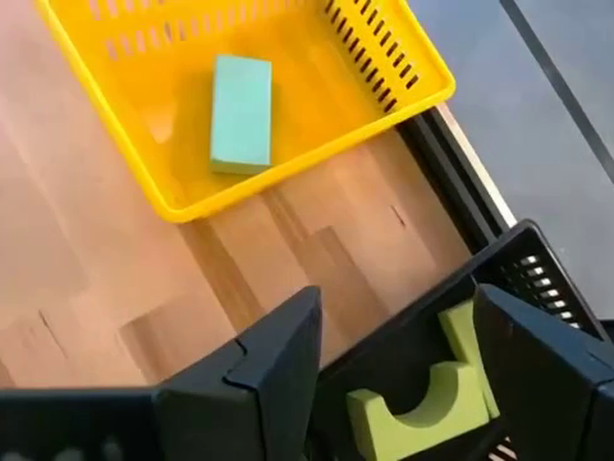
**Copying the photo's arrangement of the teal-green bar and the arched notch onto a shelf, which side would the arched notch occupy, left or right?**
Right.

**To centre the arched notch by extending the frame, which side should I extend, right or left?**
Right.

